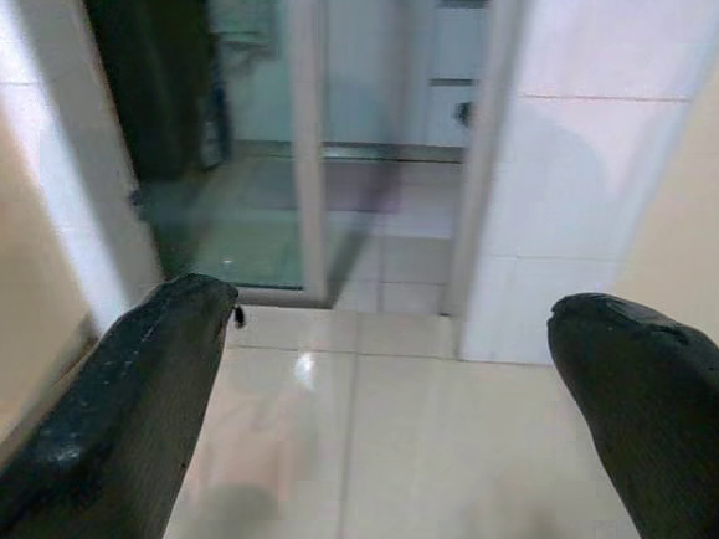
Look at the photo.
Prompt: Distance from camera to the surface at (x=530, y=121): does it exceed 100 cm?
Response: Nope

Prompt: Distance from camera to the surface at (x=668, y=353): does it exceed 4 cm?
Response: Yep

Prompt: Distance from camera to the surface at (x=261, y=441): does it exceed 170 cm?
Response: Nope

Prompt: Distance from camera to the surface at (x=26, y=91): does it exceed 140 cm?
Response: Nope

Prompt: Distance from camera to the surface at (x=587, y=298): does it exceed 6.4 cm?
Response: Yep

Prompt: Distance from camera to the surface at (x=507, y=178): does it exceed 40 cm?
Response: Yep

